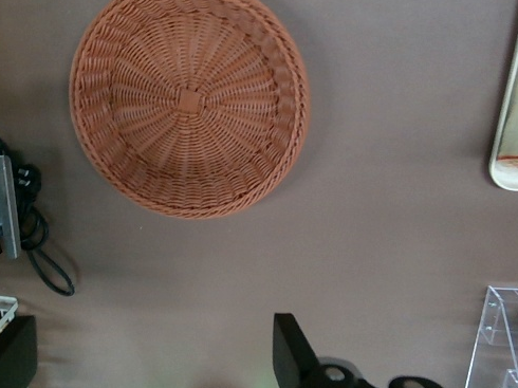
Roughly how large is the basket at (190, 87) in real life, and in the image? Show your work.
True span ≈ 29.0 cm
Edge pixels: (103, 10), (277, 183)
Span in the image = √((277 − 103)² + (183 − 10)²) = 245 px
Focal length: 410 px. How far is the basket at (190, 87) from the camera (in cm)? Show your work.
Depth = focal length × true span / span in the image = 410 × 29.0 / 245 = 48.5 cm
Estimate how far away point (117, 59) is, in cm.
52.9
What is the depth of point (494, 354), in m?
0.613
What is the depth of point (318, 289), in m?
0.617
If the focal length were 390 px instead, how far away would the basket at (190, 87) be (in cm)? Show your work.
Depth = focal length × true span / span in the image = 390 × 29.0 / 245 = 46.2 cm
